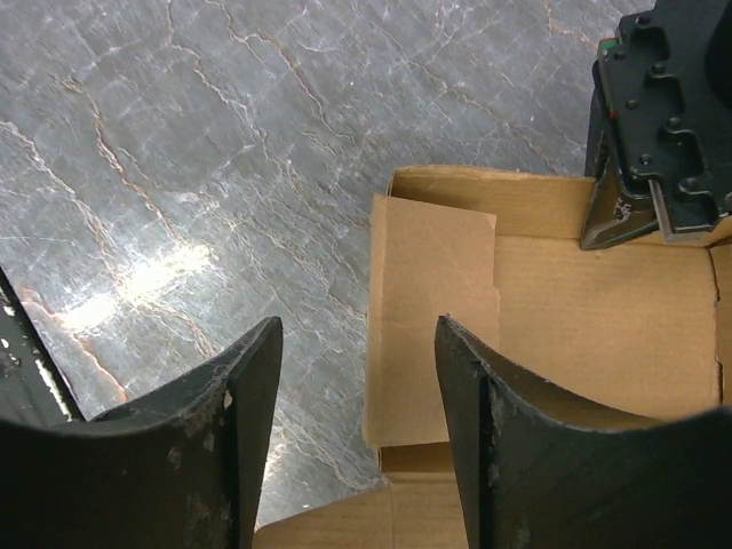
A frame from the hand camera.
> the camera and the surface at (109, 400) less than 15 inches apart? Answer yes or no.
Yes.
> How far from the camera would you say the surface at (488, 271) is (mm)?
Roughly 170 millimeters from the viewpoint.
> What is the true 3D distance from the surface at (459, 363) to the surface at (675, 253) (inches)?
Around 7.0 inches, point to point.
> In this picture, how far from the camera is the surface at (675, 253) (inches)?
Close to 8.7 inches.
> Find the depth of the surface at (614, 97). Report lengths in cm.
The depth is 13.9 centimeters.
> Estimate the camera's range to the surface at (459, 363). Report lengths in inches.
4.3 inches, roughly.
